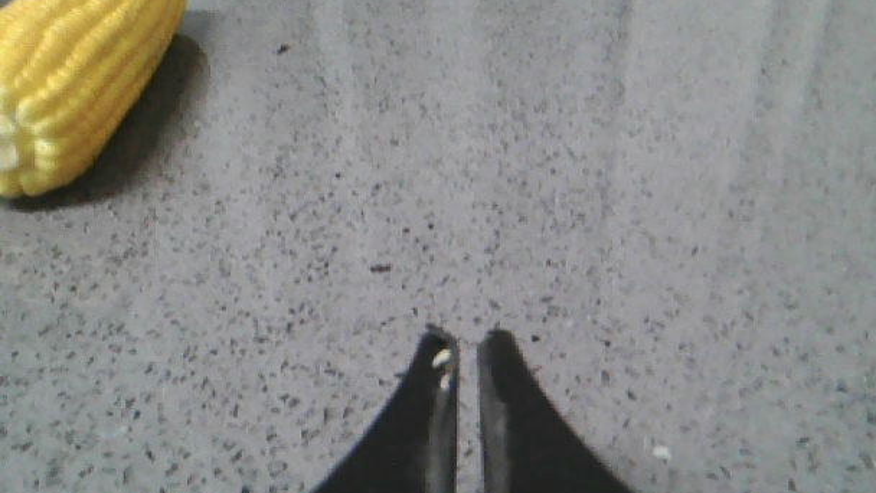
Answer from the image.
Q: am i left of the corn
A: Nope.
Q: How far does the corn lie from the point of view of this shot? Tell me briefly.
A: From the lens, the corn is about 0.232 m away.
